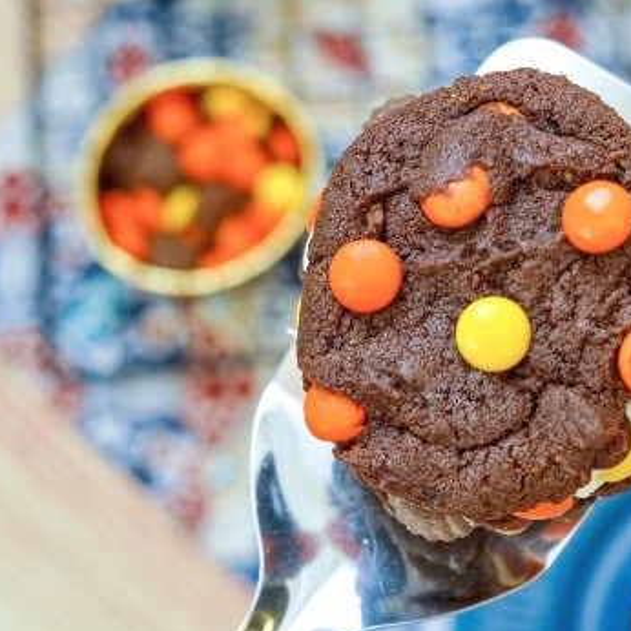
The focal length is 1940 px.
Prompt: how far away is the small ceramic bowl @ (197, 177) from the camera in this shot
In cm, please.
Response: About 47.7 centimeters.

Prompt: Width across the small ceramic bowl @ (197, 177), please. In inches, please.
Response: About 2.4 inches.

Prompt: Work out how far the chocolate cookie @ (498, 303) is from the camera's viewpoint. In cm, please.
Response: About 30.6 centimeters.

